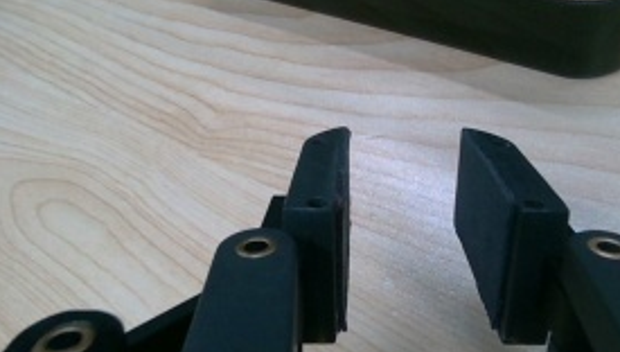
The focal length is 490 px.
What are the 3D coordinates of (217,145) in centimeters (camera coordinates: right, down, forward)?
(-3.3, -1.1, 18.2)

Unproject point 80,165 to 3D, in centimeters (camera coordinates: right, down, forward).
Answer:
(-8.9, -0.4, 20.3)

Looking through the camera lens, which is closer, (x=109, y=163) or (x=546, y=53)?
(x=546, y=53)

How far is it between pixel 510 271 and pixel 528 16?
0.289 feet

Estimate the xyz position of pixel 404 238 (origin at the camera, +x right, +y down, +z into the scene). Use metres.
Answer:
(0.027, 0.017, 0.136)

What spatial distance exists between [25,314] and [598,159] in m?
0.18

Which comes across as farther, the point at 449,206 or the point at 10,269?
the point at 10,269

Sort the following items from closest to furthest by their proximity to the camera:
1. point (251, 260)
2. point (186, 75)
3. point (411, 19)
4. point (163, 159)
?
point (251, 260)
point (411, 19)
point (163, 159)
point (186, 75)

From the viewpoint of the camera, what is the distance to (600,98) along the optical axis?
13.5 cm

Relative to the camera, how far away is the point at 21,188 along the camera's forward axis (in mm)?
208

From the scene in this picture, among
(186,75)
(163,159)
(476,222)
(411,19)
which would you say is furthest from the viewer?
(186,75)

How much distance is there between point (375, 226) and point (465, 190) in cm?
4.6

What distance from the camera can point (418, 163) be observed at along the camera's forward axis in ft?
0.48

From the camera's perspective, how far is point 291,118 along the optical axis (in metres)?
0.18

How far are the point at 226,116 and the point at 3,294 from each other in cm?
9.6

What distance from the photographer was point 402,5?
16.4 centimetres

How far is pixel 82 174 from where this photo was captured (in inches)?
7.86

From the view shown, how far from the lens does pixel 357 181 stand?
0.499 feet

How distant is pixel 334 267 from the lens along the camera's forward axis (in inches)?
3.03

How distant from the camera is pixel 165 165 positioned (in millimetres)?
186

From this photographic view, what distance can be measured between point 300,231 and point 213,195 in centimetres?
10.0

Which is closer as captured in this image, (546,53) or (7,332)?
(546,53)

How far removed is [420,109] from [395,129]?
0.036ft
